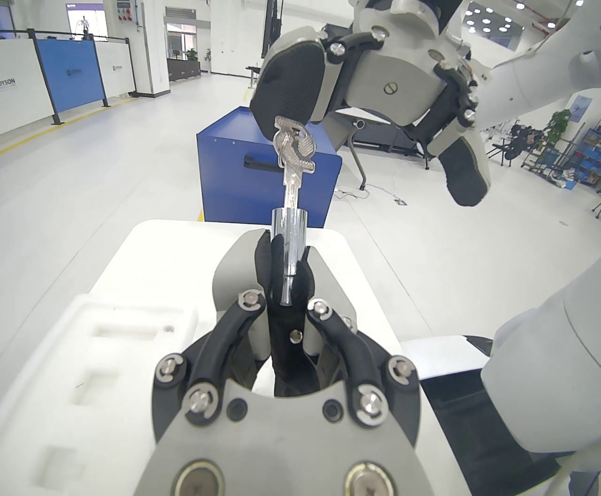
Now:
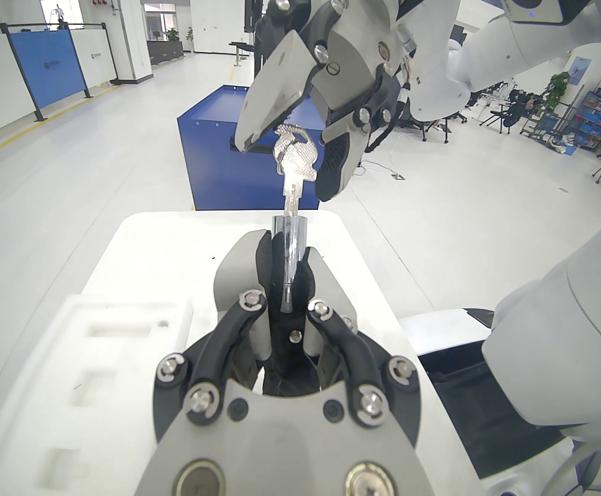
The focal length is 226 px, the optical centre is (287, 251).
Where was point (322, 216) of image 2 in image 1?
[327, 235]
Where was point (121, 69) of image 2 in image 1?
[140, 82]
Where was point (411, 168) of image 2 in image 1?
[414, 195]
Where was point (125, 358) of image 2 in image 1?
[129, 360]
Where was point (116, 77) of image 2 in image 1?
[135, 89]
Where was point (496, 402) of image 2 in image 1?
[494, 432]
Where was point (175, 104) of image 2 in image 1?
[190, 120]
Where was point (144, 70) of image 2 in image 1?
[162, 85]
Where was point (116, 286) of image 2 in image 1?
[123, 289]
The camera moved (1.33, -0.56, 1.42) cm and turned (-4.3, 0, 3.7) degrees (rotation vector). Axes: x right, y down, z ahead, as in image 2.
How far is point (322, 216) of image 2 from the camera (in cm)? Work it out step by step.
Match in image 1: (327, 235)
Lens distortion: small
With the camera's turn undone = (327, 235) rotated by (4.3, 0, -3.7) degrees = (326, 215)
Shift in x = 326 - 322 = 4 px, too small to triangulate
Depth by eye ≈ 67.3 cm
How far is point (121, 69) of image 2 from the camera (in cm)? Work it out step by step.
Match in image 1: (140, 82)
Lens distortion: too large to triangulate
Depth by eye ≈ 442.0 cm
